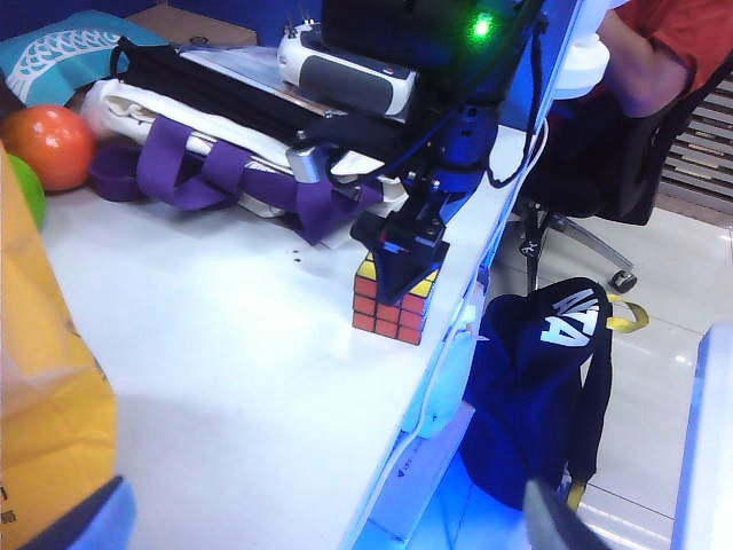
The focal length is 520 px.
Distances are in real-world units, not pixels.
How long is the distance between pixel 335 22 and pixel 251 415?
253 millimetres

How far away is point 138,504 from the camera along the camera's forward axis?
0.309m

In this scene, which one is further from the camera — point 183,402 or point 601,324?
point 601,324

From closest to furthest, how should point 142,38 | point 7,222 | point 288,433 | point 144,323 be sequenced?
1. point 7,222
2. point 288,433
3. point 144,323
4. point 142,38

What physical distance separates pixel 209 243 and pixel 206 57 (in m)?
0.248

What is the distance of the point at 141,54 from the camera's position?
54.7cm

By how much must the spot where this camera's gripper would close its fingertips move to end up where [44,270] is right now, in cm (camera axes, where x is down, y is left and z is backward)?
(-4.0, 14.4, -14.7)

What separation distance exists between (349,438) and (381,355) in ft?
0.243

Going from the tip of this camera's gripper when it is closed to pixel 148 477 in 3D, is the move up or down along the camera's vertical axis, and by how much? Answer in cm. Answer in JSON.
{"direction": "down", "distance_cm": 8.5}

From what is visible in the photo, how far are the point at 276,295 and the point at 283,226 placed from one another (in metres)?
0.091

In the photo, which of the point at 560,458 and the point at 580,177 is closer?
the point at 560,458

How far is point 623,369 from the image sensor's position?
1441mm

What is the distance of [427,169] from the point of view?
33.6cm

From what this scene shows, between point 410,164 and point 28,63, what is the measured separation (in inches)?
17.82

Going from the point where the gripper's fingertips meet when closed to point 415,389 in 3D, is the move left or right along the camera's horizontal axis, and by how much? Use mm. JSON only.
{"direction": "right", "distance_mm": 38}

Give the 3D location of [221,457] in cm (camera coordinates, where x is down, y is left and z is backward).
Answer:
(11.6, 9.9, -33.4)

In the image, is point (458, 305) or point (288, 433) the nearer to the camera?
point (288, 433)

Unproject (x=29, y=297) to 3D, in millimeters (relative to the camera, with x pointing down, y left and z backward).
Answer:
(9, 143, -215)

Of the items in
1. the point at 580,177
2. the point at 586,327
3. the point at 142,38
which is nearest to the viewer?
the point at 142,38

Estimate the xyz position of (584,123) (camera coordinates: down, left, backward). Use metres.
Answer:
(-0.349, -0.474, -1.188)

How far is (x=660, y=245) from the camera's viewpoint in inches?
72.98

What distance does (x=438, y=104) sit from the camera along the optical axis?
1.018 feet

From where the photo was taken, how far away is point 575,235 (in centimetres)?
167.3

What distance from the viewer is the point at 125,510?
0.092 m

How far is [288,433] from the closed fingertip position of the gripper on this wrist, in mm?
269

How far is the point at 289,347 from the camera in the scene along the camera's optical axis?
40.1 centimetres

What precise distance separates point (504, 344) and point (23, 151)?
2.568 feet
